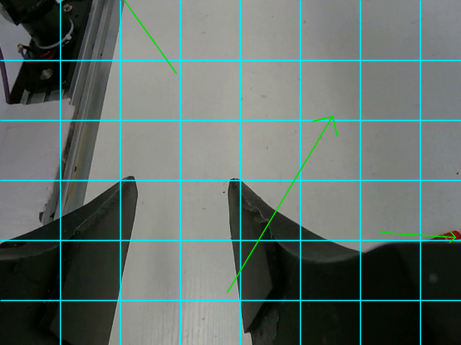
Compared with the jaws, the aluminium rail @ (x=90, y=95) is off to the left.
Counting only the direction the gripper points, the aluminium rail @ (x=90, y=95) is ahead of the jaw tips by 25.4 cm.
